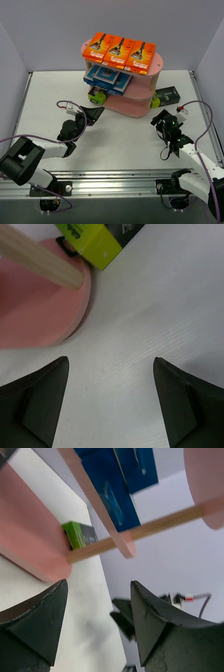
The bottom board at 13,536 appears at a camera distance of 11.8 inches.
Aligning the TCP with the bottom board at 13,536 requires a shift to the left.
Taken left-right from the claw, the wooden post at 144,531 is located 3.3 inches to the right.
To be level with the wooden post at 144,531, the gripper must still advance 8.7 inches.
